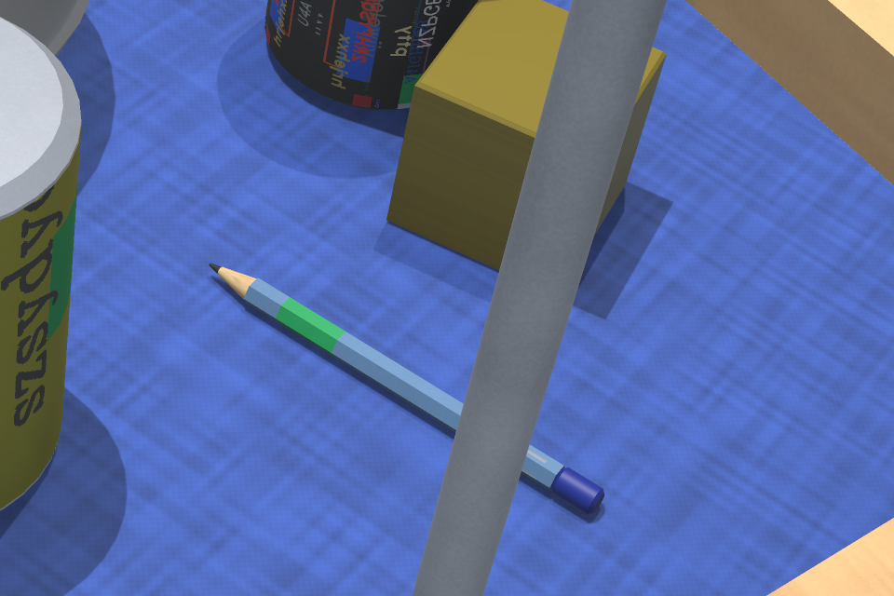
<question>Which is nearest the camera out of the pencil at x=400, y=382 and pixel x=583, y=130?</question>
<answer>Pixel x=583, y=130</answer>
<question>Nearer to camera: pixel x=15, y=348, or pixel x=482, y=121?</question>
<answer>Pixel x=15, y=348</answer>
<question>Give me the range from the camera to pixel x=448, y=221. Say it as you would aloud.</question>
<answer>Sixty-two centimetres</answer>
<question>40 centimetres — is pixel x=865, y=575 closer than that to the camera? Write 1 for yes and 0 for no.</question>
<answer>0</answer>
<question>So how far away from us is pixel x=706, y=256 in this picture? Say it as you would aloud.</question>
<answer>Sixty-four centimetres</answer>
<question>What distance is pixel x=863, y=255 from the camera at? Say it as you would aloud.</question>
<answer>Sixty-five centimetres</answer>
